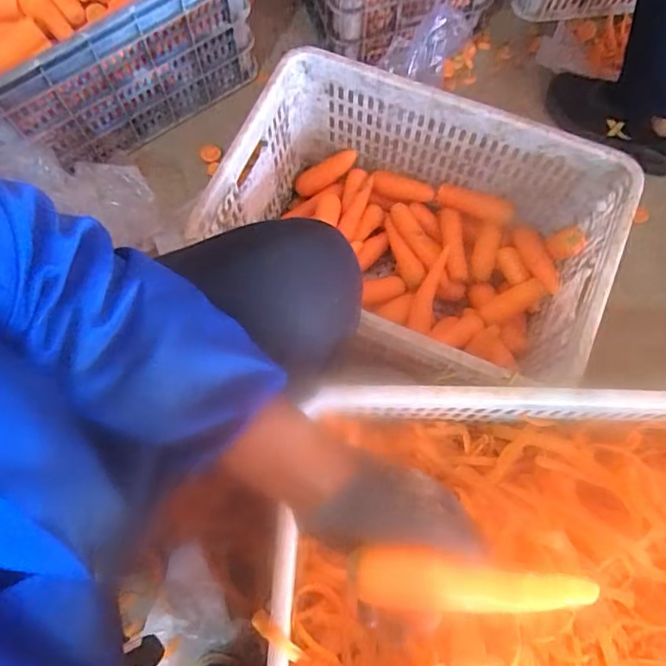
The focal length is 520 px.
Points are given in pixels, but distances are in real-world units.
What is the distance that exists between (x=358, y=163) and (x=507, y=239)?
29.0 cm

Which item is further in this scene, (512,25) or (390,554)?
(512,25)

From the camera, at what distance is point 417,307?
85.1cm

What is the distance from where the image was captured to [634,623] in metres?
0.582

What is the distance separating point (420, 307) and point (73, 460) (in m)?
0.652

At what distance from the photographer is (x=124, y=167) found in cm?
88.7

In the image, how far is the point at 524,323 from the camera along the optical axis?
86.0 cm

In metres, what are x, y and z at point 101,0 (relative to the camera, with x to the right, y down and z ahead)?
(-0.386, -0.554, 0.859)

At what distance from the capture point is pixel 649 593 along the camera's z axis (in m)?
0.585

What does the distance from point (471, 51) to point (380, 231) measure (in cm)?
45.3

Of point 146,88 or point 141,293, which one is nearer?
point 141,293

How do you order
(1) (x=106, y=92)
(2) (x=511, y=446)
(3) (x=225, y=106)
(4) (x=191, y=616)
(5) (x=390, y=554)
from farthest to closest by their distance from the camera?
(3) (x=225, y=106), (1) (x=106, y=92), (4) (x=191, y=616), (2) (x=511, y=446), (5) (x=390, y=554)

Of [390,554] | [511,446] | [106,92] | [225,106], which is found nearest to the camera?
[390,554]

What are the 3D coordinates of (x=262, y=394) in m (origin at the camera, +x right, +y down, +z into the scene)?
(-0.047, 0.042, 0.348)

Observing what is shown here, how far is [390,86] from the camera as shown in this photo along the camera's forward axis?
731 millimetres

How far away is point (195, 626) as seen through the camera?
29.88 inches

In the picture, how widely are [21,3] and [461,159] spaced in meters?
0.769

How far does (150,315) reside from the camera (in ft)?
1.124

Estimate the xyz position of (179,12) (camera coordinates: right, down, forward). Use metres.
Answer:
(-0.250, -0.524, 0.843)

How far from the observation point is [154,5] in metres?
0.802

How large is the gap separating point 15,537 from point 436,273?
716 mm

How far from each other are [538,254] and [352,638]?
612mm
